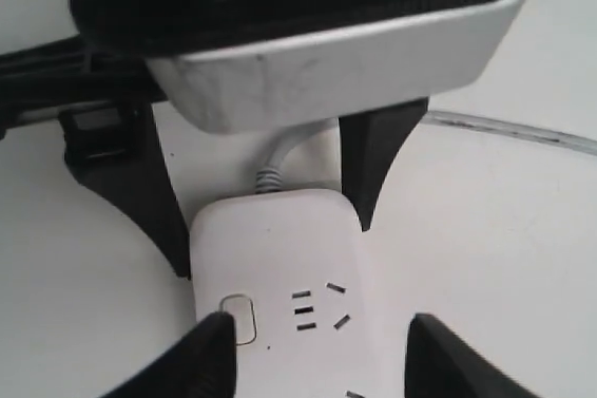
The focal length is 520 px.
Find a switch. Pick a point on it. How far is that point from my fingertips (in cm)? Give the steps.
Where the fingertips would meet: pixel (322, 378), depth ≈ 12.0 cm
Switch: pixel (237, 305), depth ≈ 19.8 cm
Forward = object depth - fingertip depth = 19.8 - 12.0 = 7.8 cm
Right of the fingertips ≈ -3.1 cm
Down from the fingertips ≈ -0.6 cm
Distance = √(forward² + right² + down²) = √(7.8² + (-3.1)² + (-0.6)²) = 8.4 cm
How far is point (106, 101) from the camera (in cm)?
16.0
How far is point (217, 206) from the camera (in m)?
0.209
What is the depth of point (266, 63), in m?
0.090
